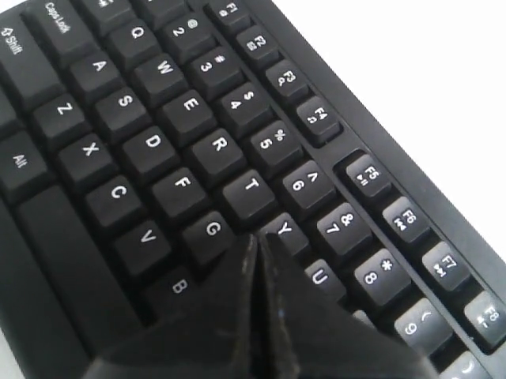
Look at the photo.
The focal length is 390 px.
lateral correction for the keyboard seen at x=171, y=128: left by 30 millimeters
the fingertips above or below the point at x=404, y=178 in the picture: below
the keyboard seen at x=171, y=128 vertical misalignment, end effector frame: up by 40 millimeters
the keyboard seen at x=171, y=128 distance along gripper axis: 37 millimeters
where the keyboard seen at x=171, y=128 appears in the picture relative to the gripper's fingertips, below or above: above
